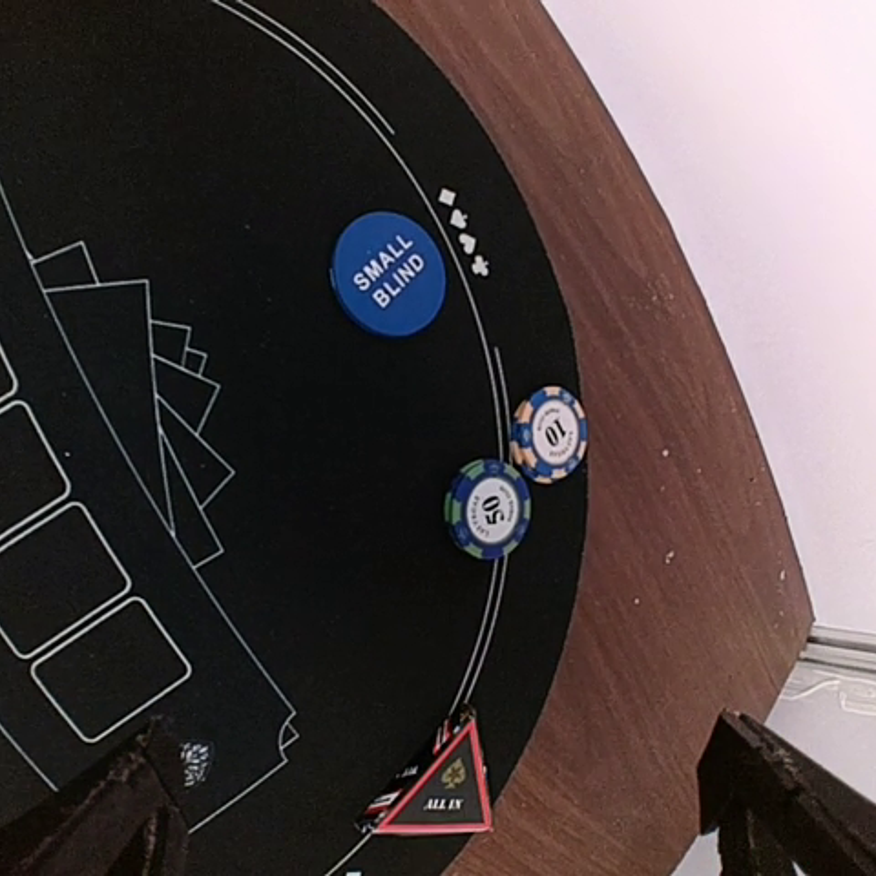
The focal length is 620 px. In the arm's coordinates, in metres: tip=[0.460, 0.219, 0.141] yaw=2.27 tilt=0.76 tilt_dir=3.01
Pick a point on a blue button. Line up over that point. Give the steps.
Blue button: at (387, 263)
Going straight down, the gripper lands at: (237, 621)
Error right in the picture ≈ 0.054 m
Error up in the picture ≈ 0.128 m
Picture right, in the arm's axes = (cos(yaw), sin(yaw)) = (cos(2.27), sin(2.27)) = (-0.644, 0.765)
Picture up, in the arm's axes = (-sin(yaw), cos(yaw)) = (-0.765, -0.644)
Move = error right · picture right + error up · picture up = 0.054 · (-0.644, 0.765) + 0.128 · (-0.765, -0.644) = (-0.133, -0.041) m
Goal = tip + move = (0.460, 0.219) + (-0.133, -0.041) = (0.327, 0.178) m
Length of the move = √((-0.133)² + (-0.041)²) = 0.139 m
Lined up to begin with (within 0.02 m)? 0.139 ≥ 0.02, so no
